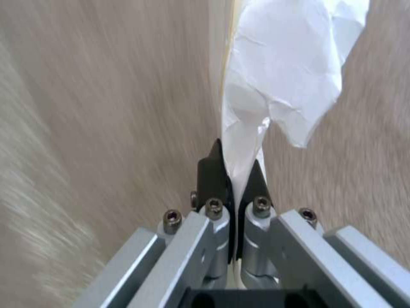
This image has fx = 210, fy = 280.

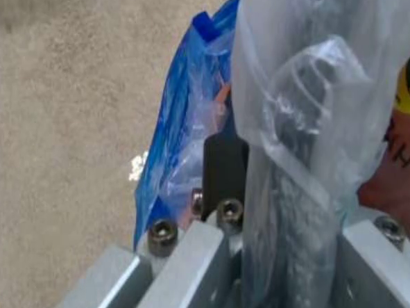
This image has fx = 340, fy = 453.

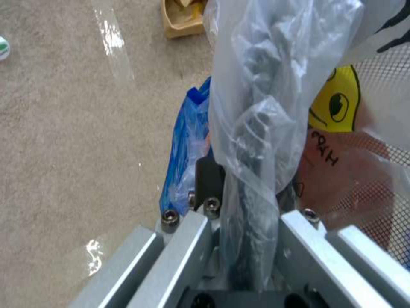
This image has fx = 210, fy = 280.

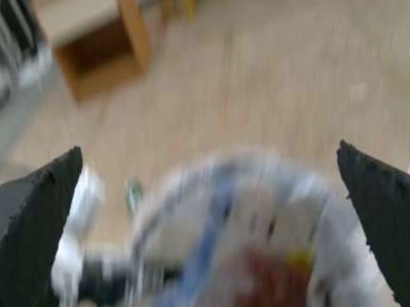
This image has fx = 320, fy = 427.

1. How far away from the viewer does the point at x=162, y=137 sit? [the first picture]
7.0 in
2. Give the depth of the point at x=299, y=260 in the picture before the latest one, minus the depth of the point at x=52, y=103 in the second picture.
-14.8 in
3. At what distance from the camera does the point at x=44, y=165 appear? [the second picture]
17.1 in
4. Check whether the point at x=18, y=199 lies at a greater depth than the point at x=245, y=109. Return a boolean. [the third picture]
True
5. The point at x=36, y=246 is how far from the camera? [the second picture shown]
16.4 in
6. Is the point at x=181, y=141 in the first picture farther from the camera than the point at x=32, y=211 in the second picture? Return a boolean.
False
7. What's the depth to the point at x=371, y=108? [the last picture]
40.1 in
